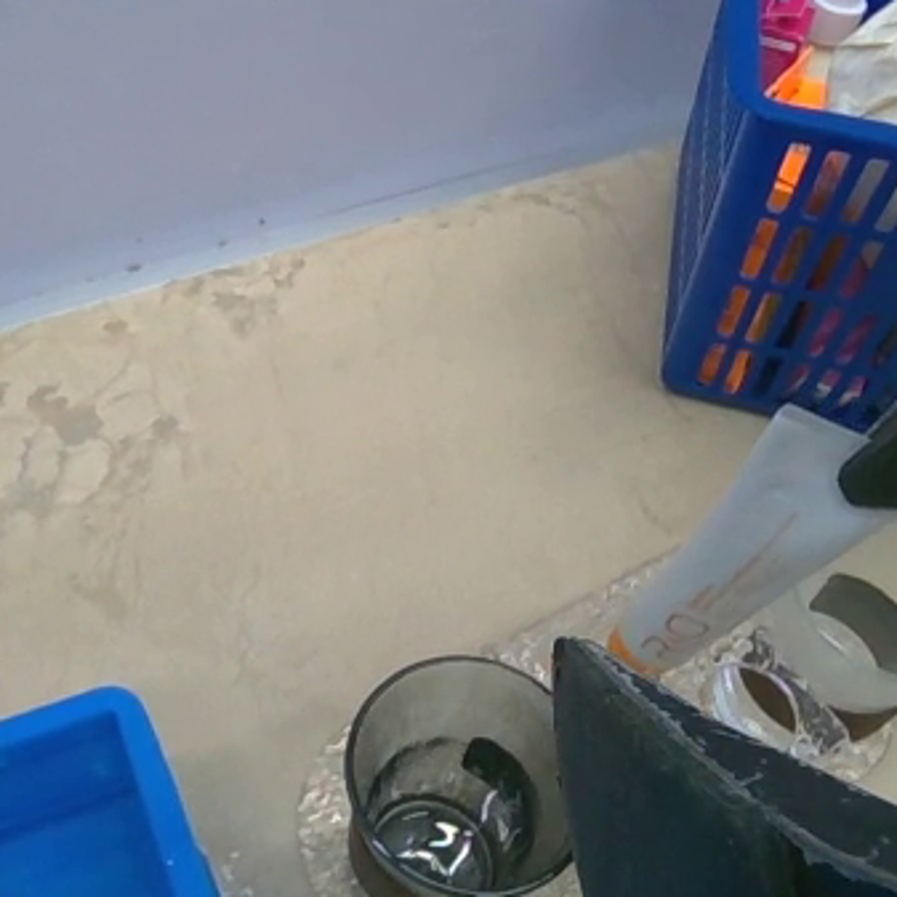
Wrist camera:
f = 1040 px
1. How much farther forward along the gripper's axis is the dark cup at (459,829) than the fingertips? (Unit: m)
About 0.090 m.
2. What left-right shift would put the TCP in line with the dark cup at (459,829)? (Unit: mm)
Roughly 61 mm right for the dark cup at (459,829).
